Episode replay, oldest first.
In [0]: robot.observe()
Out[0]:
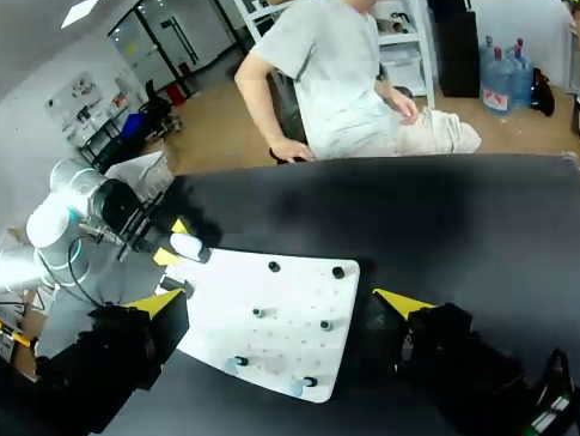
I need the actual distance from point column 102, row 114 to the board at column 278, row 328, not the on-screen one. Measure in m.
4.18 metres
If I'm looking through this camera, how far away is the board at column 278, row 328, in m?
0.26 metres
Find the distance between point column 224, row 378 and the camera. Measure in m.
0.24 metres
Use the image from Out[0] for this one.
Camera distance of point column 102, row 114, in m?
2.83 metres
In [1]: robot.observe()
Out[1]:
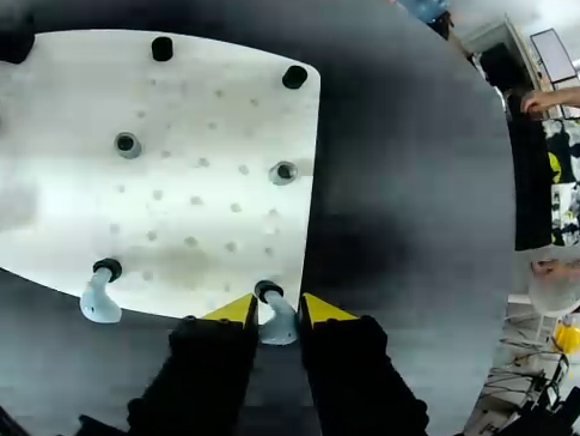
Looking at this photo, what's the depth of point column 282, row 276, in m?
0.13 metres
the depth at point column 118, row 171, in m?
0.10 metres
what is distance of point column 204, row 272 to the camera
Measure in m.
0.12 metres
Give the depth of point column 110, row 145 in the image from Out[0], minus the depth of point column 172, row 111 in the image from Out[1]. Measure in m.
2.92 metres
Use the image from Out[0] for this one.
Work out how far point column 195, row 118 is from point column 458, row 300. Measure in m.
3.65 metres
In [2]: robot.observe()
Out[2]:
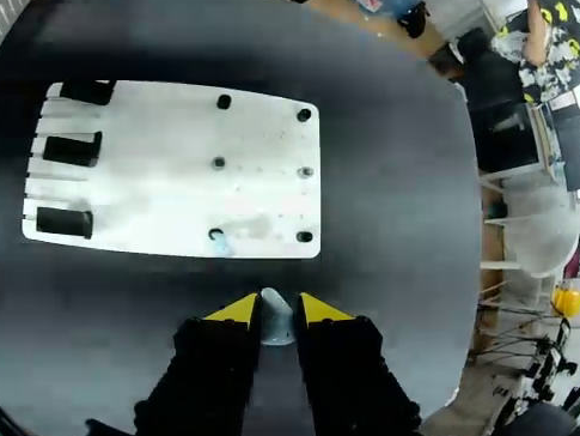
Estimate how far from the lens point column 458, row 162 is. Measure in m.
0.37 metres
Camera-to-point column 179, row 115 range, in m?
0.20 metres
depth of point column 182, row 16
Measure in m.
0.21 metres
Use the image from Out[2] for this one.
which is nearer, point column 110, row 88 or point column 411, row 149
Point column 110, row 88
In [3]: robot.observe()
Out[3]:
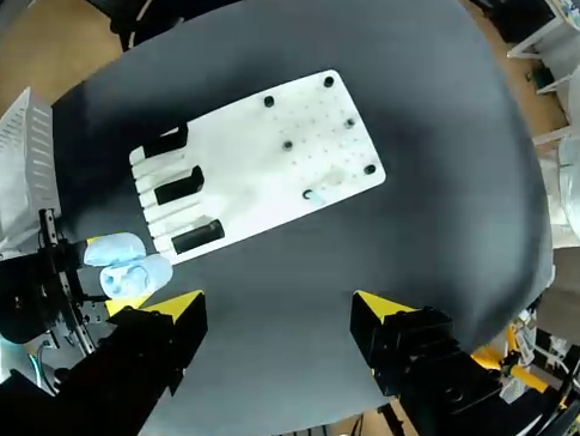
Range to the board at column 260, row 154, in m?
0.29 metres
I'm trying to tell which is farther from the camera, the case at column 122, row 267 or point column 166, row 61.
Point column 166, row 61
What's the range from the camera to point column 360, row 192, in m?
0.30 metres
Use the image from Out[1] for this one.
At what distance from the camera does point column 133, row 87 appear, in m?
0.11 metres
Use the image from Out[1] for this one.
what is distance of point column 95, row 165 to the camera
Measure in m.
0.10 metres
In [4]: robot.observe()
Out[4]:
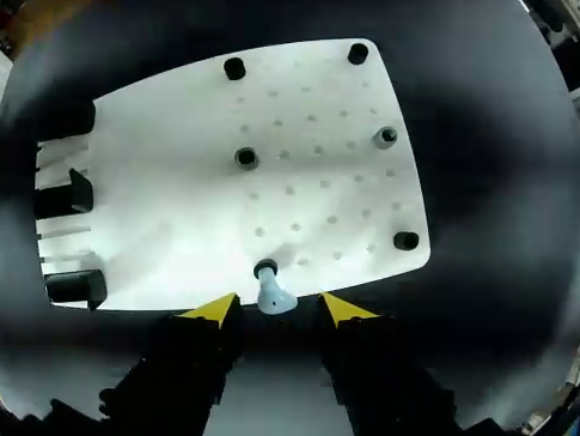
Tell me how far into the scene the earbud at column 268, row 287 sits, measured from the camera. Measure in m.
0.11 metres
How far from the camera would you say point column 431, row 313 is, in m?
0.15 metres
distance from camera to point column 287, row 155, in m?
0.14 metres
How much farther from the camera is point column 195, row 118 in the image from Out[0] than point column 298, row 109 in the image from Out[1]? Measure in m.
3.05 metres
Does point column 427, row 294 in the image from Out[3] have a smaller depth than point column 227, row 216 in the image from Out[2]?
Nope
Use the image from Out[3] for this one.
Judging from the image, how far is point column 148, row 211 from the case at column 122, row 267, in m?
0.18 metres
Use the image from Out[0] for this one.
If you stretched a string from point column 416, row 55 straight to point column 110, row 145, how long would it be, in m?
4.02 metres
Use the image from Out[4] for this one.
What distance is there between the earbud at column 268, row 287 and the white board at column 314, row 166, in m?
0.07 metres
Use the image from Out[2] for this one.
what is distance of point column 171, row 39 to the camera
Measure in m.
0.20 metres
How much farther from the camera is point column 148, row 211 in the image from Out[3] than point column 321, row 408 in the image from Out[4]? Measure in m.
0.14 metres
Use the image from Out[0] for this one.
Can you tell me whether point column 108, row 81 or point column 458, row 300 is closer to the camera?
Point column 458, row 300
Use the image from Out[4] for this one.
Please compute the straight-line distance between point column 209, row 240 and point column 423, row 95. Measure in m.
0.18 metres
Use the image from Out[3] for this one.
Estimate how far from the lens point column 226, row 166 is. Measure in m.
0.29 metres
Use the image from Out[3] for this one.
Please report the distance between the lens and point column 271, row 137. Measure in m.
0.29 metres
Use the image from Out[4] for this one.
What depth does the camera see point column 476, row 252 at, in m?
0.15 metres
